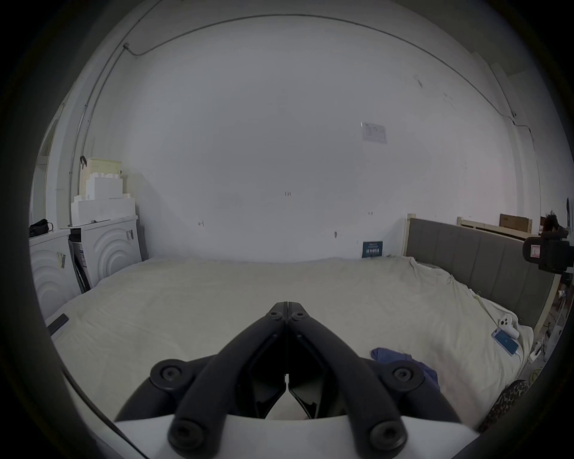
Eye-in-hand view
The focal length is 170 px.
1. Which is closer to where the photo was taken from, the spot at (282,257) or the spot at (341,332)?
The spot at (341,332).
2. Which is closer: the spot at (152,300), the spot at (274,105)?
The spot at (152,300).
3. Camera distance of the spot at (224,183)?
111.4 cm.
